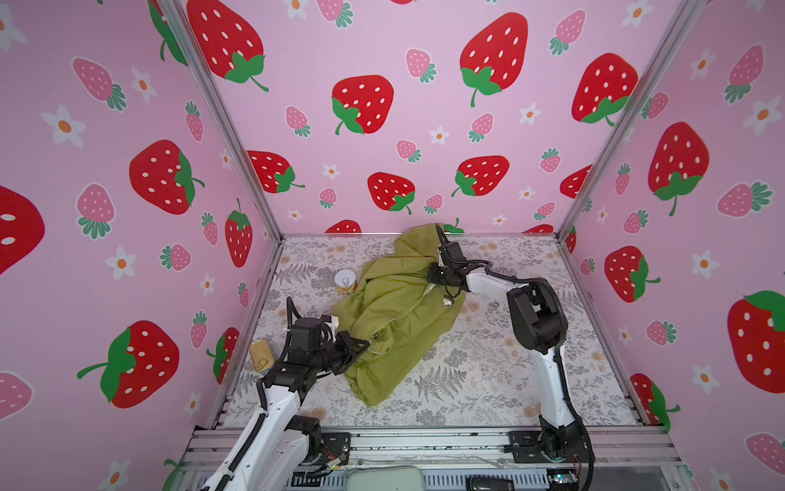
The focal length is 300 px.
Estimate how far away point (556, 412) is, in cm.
63.9
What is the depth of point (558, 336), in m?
0.61
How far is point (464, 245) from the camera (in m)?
1.21
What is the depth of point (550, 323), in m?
0.60
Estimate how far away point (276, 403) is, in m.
0.53
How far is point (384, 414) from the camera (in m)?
0.81
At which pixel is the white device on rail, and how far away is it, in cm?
(408, 474), 69.4 cm
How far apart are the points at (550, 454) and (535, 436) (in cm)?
5.7
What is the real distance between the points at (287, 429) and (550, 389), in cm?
56.9
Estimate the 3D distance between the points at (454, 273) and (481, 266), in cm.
8.3
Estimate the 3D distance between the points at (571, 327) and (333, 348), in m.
0.76
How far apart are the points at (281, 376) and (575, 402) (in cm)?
77.3
